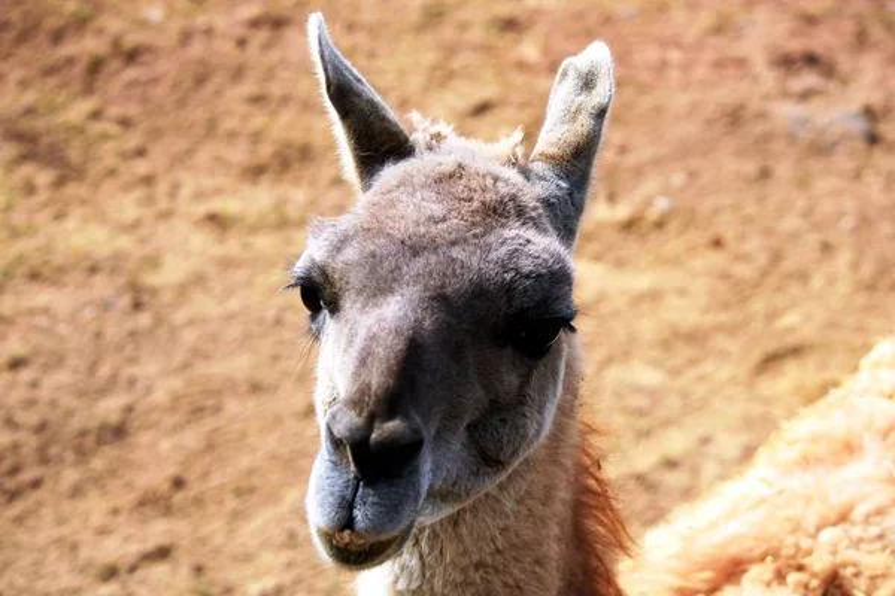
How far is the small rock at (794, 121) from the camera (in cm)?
989.8
